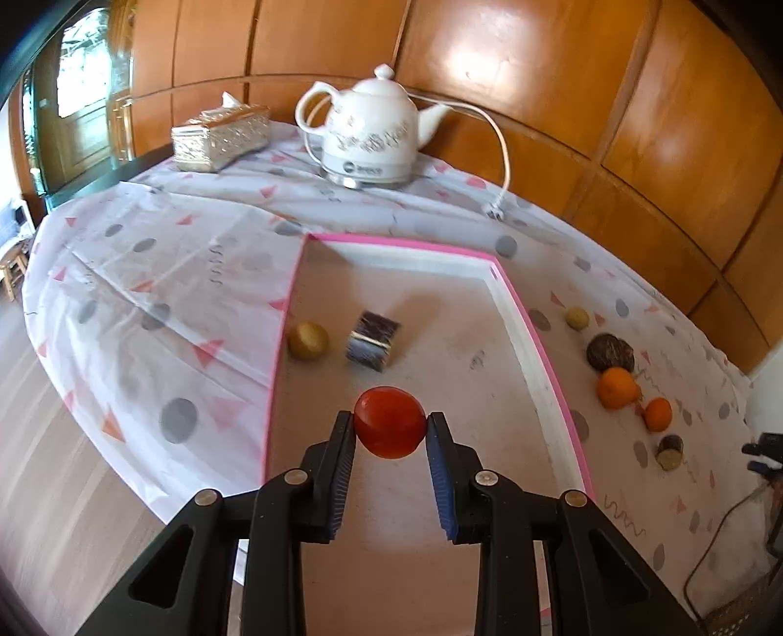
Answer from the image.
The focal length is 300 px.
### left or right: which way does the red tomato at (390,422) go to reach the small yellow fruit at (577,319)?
right

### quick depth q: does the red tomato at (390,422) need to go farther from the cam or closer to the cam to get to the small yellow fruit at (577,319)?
farther

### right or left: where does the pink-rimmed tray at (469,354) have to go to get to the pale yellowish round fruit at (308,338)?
left

